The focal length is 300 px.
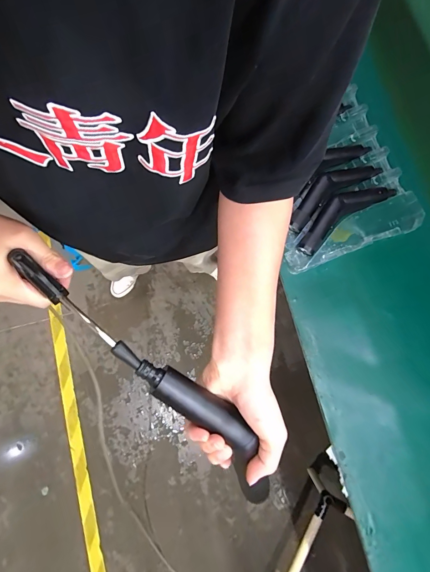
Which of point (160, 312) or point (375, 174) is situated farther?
point (160, 312)

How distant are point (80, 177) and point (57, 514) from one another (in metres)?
1.447

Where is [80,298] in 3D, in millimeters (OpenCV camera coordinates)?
(-587, 49, 1312)

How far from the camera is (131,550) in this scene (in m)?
1.230

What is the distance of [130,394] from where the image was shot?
1298 mm

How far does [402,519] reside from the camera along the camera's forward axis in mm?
579

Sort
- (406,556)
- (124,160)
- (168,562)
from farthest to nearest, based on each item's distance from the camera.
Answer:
(168,562), (406,556), (124,160)

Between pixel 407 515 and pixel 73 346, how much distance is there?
47.70 inches

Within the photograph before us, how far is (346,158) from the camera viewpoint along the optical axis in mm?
622

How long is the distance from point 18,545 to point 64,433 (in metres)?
0.409

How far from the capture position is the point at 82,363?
131.3 centimetres

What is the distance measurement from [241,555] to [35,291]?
4.753ft

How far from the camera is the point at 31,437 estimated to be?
1.260 m

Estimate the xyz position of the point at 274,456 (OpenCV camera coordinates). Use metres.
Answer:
(0.054, 0.155, 0.295)

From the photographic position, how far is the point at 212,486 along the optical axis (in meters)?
1.260

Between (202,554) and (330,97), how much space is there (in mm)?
1481

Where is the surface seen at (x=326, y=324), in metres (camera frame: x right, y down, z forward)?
(0.233, 0.077, 0.644)

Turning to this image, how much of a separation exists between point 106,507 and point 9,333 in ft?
2.608

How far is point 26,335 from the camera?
1.289 meters

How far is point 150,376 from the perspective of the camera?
28.7 cm

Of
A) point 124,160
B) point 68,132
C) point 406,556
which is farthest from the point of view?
point 406,556

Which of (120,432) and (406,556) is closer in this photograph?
(406,556)
